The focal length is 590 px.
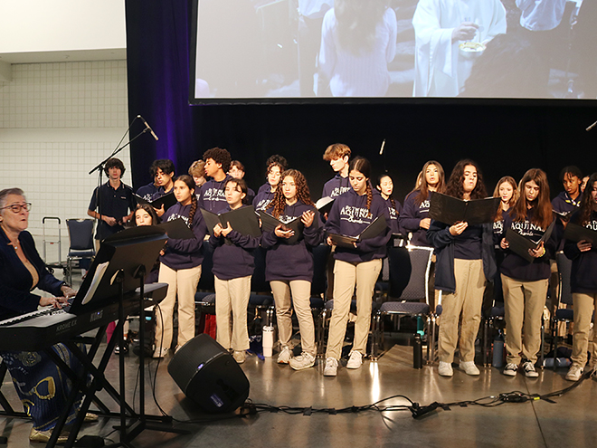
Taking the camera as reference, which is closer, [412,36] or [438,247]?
[438,247]

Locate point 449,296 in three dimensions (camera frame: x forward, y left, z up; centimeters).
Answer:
(451, -116, -56)

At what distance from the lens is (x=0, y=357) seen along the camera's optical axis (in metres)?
4.75

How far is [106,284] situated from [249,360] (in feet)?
7.60

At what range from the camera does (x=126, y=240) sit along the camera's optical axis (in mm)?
2746

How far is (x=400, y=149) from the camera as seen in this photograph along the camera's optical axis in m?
7.31

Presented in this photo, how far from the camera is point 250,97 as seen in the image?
705 centimetres

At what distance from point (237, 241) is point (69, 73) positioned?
327 inches

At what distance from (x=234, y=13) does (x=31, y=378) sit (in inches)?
208

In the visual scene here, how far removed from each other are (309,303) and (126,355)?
5.45 feet

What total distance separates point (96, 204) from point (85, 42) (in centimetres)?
442

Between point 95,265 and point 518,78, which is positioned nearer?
point 95,265

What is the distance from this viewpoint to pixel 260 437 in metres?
3.28

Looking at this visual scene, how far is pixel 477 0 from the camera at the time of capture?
637 cm

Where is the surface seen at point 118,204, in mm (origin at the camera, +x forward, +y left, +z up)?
(6984, 2148, 238)

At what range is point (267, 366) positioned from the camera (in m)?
4.68

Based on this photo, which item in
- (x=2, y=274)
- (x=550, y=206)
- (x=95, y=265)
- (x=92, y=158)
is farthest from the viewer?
(x=92, y=158)

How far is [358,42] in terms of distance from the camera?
6741 millimetres

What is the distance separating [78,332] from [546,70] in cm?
567

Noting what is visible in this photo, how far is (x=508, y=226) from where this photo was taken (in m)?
4.63

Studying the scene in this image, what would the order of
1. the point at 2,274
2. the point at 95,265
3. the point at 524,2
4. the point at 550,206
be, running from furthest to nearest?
the point at 524,2 → the point at 550,206 → the point at 2,274 → the point at 95,265

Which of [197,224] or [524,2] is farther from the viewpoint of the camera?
[524,2]

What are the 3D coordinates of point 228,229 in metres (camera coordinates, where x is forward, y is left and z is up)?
(4.68, 0.56, -0.04)
